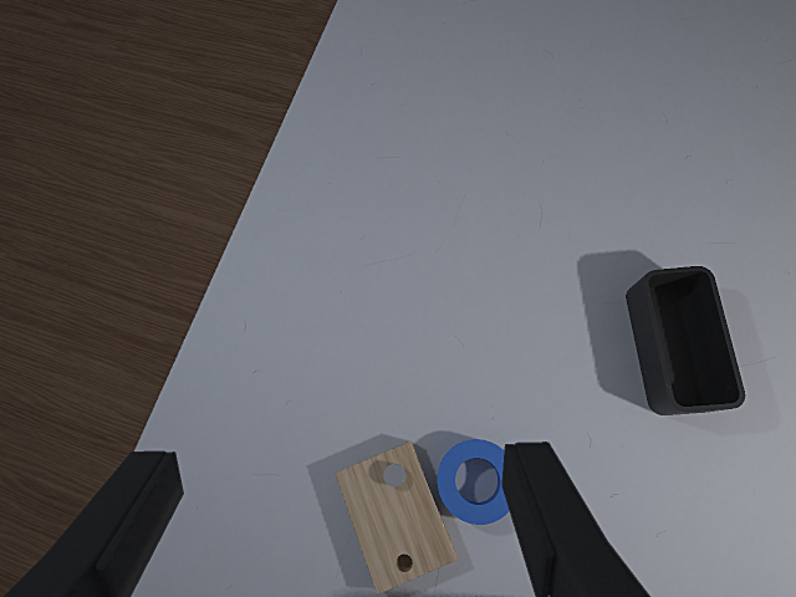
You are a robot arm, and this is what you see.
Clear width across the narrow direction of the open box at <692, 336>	44 mm
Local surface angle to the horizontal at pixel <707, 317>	90°
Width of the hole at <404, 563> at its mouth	12 mm
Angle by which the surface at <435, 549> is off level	0°
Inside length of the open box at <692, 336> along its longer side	96 mm
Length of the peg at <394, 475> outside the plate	8 mm
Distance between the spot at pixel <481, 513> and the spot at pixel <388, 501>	67 mm
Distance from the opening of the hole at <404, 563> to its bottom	15 mm
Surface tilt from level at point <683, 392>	0°
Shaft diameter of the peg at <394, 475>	16 mm
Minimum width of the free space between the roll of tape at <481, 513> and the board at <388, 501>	6 mm
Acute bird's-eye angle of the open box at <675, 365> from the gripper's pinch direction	87°
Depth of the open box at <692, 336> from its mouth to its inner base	34 mm
